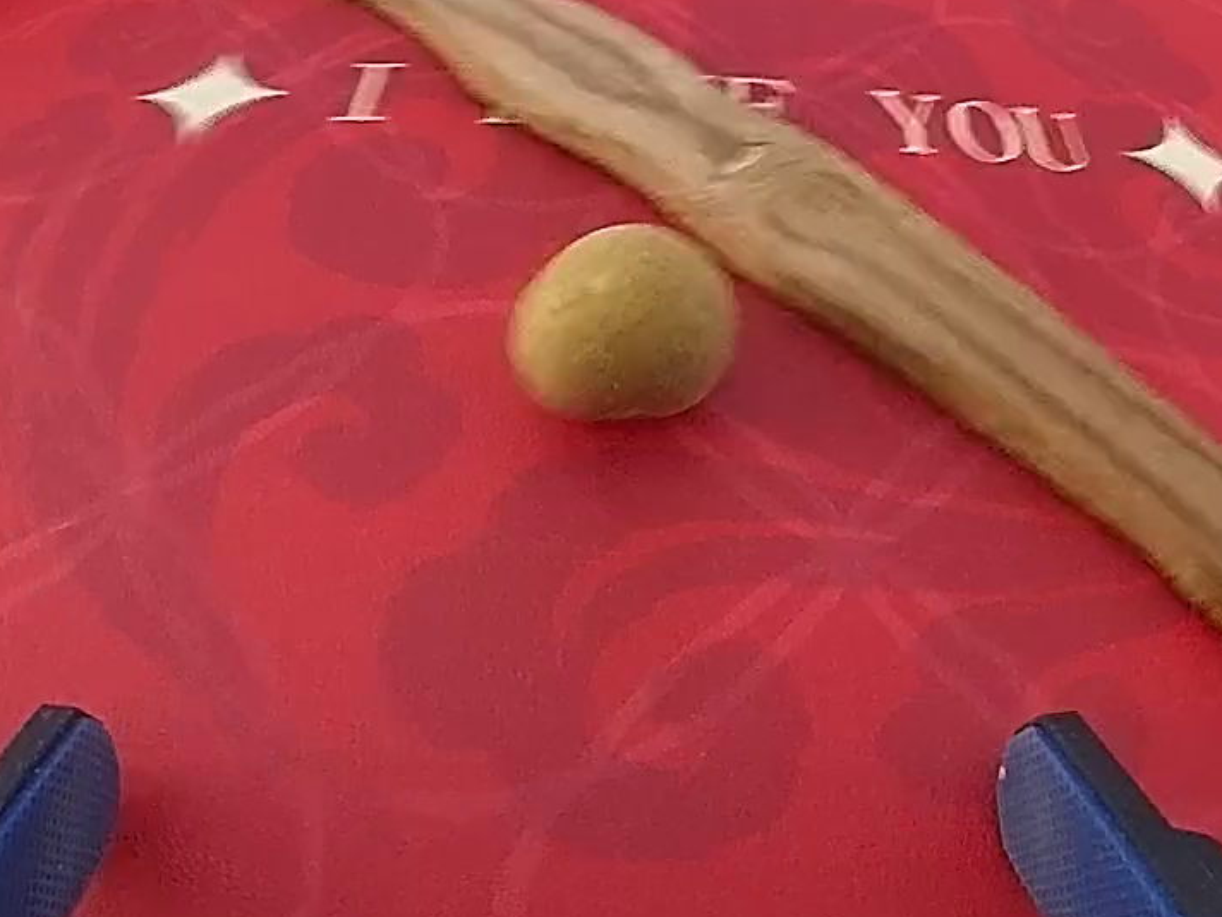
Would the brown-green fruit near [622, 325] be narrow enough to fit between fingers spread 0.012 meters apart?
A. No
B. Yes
A
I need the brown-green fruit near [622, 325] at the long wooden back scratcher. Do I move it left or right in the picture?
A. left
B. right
B
